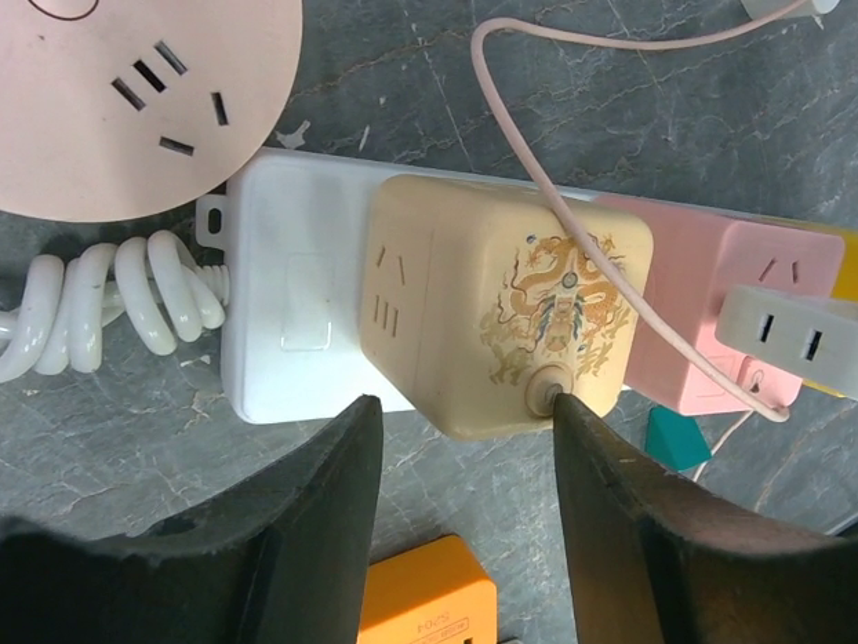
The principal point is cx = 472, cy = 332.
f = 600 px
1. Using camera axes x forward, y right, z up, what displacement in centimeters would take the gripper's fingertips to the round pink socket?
(-2.0, -8.5, 6.8)
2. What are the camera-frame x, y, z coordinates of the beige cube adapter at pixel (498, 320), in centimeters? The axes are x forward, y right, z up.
(13.0, 0.6, 0.3)
